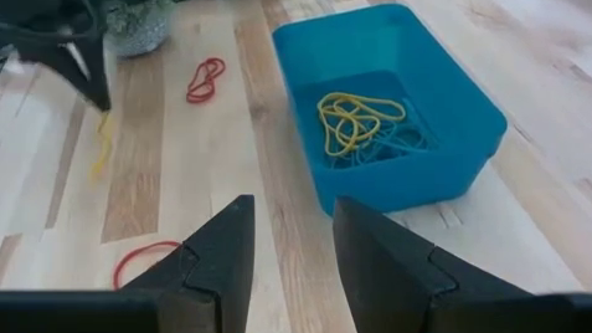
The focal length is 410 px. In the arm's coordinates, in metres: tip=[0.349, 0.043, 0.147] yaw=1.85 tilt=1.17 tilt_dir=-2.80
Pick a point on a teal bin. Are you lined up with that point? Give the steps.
Teal bin: pixel (367, 52)
Where the gripper would land if lowered vertically: below the picture
Gap right in the picture ~ 0.079 m
Gap up in the picture ~ 0.282 m
Picture right, in the arm's axes = (cos(yaw), sin(yaw)) = (cos(1.85), sin(1.85)) = (-0.276, 0.961)
Picture up, in the arm's axes = (-sin(yaw), cos(yaw)) = (-0.961, -0.276)
Move = gap right * picture right + gap up * picture up = 0.079 * (-0.276, 0.961) + 0.282 * (-0.961, -0.276) = (-0.293, -0.002) m
Target = tip + move = (0.349, 0.043) + (-0.293, -0.002) = (0.056, 0.041) m
Length of the move = sqrt((-0.293)**2 + (-0.002)**2) = 0.293 m
Lined up (within 0.02 m)? 0.293 >= 0.02, so no
